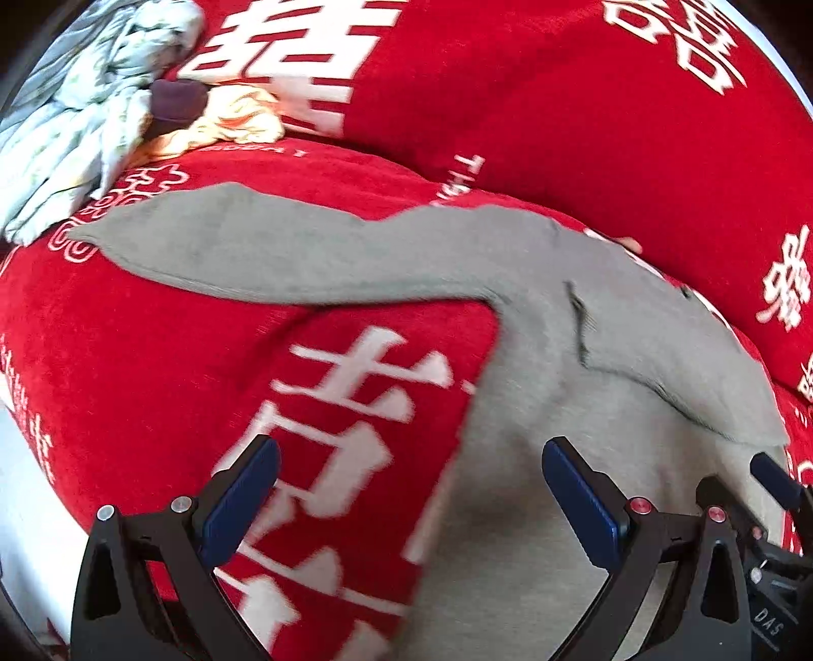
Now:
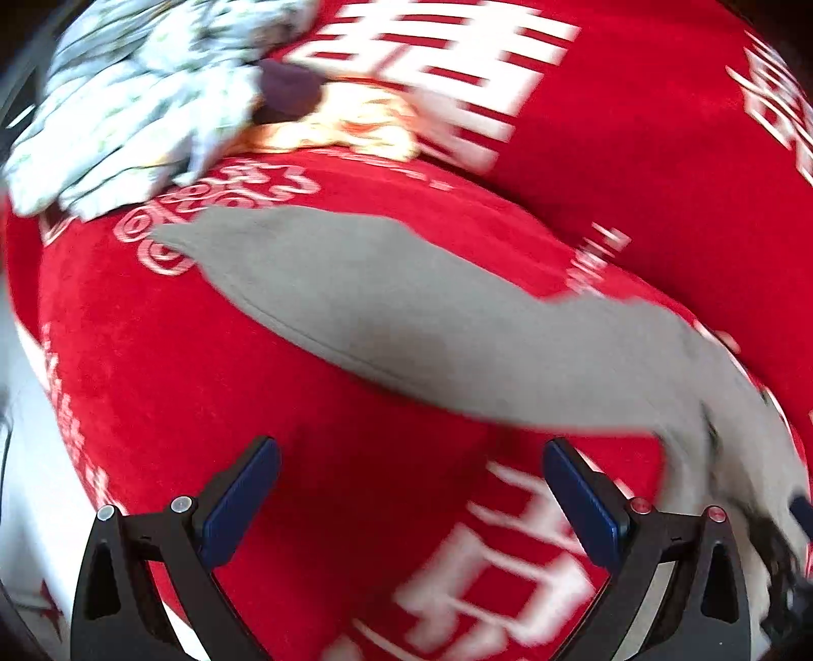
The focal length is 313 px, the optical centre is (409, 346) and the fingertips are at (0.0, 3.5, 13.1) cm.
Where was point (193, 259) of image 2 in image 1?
[96, 246]
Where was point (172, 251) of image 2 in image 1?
[83, 246]
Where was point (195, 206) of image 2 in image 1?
[103, 211]
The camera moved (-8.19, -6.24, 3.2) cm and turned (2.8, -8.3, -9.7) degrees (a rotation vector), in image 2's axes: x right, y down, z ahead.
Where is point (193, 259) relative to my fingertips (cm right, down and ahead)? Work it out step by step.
Match in image 1: (96, 246)
Lens distortion: too large to triangulate
Estimated depth ~ 15.7 cm
Right of the camera ~ -13.6 cm
Down from the camera ~ -5.5 cm
Offset = (right, down, depth) - fingertips = (-13.6, -5.5, 15.7) - (0.0, 3.5, 13.1) = (-13.6, -9.0, 2.6) cm
Would the fingertips close on that exact spot? no
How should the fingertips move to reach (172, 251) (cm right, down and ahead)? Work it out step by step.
Match in image 1: (83, 246)
Lens distortion: too large to triangulate
Estimated depth ~ 17.3 cm
Right of the camera ~ -17.4 cm
Down from the camera ~ -7.0 cm
Offset = (right, down, depth) - fingertips = (-17.4, -7.0, 17.3) - (0.0, 3.5, 13.1) = (-17.4, -10.5, 4.2) cm
Would the fingertips close on that exact spot? no
